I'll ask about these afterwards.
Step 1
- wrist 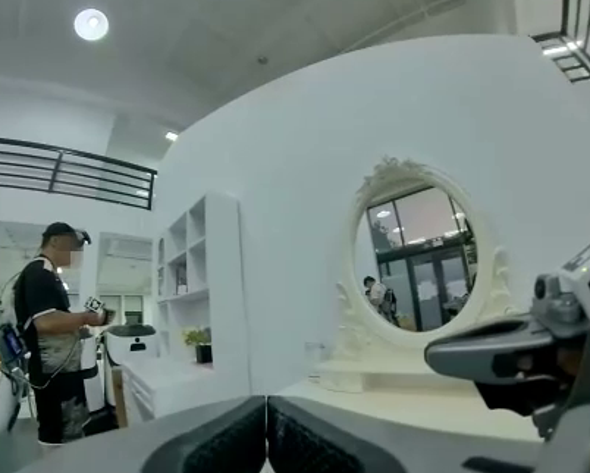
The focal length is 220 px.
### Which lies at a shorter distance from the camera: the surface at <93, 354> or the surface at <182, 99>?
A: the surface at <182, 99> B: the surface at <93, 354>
B

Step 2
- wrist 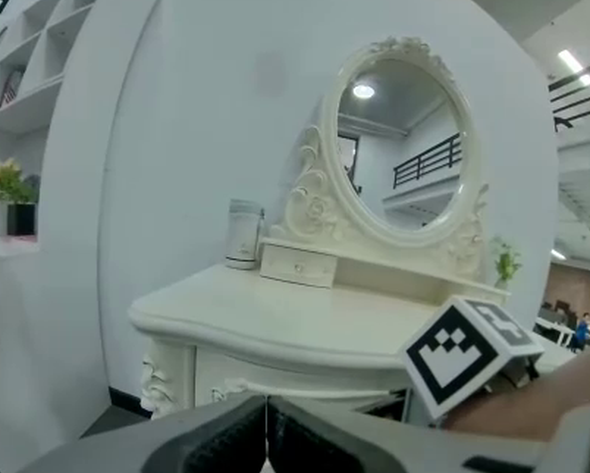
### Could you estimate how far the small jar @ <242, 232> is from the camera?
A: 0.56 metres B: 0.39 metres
A

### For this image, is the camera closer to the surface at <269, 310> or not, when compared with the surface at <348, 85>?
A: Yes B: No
A

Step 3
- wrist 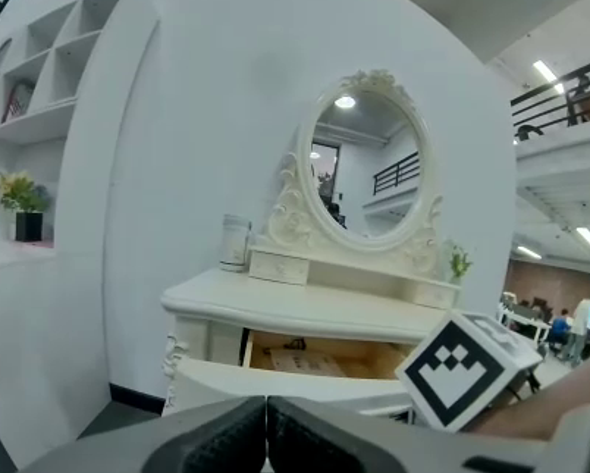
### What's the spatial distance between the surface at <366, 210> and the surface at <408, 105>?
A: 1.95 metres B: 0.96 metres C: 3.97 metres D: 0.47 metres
D

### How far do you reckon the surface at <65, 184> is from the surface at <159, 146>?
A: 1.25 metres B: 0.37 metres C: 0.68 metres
B

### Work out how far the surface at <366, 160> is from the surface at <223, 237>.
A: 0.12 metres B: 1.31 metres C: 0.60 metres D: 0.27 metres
C

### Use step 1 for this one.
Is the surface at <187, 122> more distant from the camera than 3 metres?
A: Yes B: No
A

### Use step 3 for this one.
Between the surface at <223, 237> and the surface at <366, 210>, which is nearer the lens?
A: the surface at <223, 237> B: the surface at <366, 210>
A

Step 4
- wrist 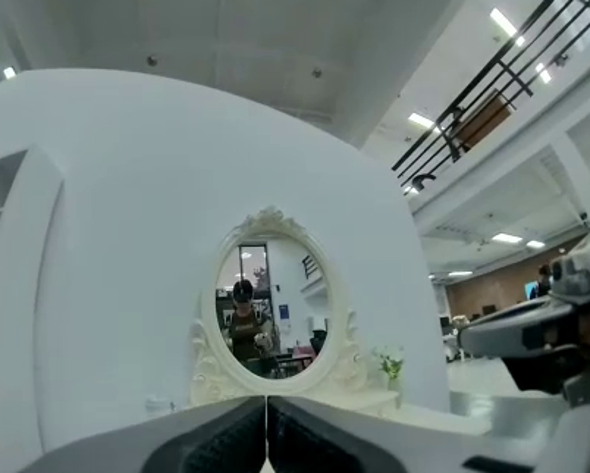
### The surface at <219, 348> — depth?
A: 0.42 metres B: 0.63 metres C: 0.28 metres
B

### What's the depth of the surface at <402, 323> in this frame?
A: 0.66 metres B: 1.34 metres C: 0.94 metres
C

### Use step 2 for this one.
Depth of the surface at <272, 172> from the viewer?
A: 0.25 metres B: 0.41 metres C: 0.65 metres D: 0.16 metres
C

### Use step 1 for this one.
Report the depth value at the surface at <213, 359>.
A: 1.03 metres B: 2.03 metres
A

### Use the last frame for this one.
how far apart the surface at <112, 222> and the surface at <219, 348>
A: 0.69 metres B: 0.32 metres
A

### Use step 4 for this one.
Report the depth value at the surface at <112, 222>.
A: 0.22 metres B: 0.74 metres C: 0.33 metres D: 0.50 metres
B

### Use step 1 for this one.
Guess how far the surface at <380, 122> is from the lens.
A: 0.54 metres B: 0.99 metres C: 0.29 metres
B

